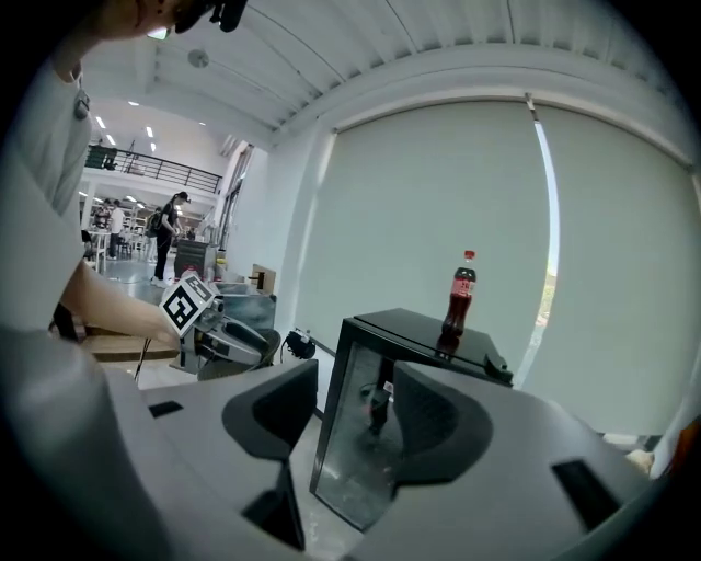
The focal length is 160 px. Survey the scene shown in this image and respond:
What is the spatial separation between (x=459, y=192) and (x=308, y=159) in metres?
1.319

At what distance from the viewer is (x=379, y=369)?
1.161 ft

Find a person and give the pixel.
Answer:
(169,230)

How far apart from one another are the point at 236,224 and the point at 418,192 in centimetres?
305.4

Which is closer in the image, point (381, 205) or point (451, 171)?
point (451, 171)

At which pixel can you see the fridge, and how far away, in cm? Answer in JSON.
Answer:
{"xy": [422, 329], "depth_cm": 45.5}

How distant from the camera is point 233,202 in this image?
161.38 inches

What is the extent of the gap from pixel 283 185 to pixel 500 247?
1911mm

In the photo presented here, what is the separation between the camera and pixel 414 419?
0.218 ft

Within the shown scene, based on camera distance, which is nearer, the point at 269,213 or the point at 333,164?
the point at 333,164

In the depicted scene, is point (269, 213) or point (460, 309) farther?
point (269, 213)

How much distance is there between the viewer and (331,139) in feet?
4.665

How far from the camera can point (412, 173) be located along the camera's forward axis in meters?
0.962

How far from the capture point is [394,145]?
40.80 inches

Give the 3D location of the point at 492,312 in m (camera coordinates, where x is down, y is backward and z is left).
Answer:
(0.161, -0.693, -0.697)

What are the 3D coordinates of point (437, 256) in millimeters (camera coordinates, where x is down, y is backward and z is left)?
(-136, -875, -466)

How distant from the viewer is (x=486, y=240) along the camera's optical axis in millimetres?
719

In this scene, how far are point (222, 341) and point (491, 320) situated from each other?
3.381 feet

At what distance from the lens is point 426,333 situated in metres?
0.417
